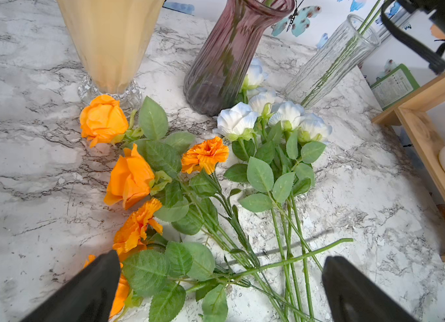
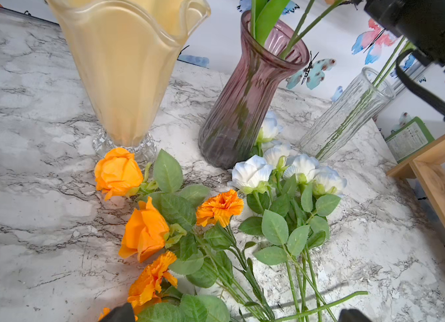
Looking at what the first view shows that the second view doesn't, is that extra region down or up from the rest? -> Down.
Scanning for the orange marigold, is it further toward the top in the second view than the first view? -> No.
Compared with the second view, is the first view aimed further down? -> Yes.
